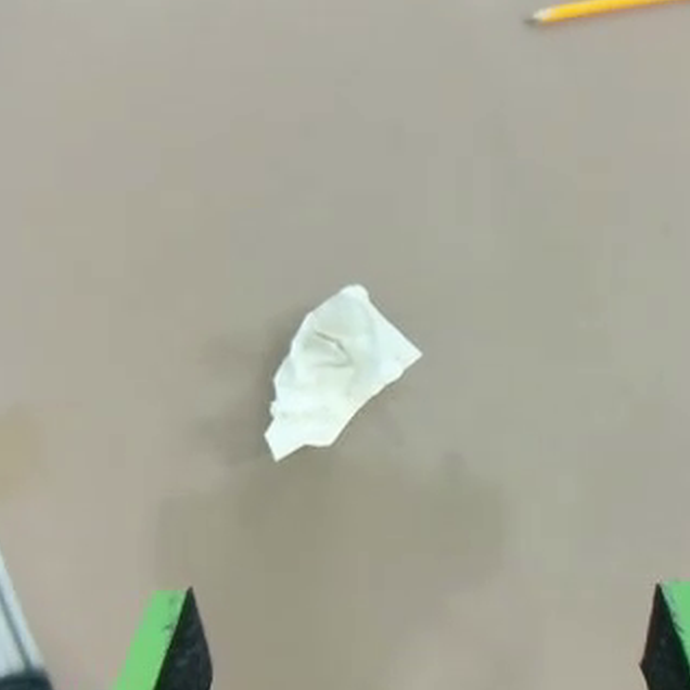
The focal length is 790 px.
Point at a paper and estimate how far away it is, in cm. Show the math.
Position in the image: (348, 352)
Opposite edges: (267, 429), (384, 316)
Size in pixels = √((384 − 267)² + (429 − 316)²) = 163 px
Physical size ≈ 7.2 cm
Depth = focal length × physical size / size in pixels = 790 × 7.2 / 163 = 34.9 cm
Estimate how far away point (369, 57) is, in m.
0.38
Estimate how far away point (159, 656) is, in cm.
10.9
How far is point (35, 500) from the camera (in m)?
0.34
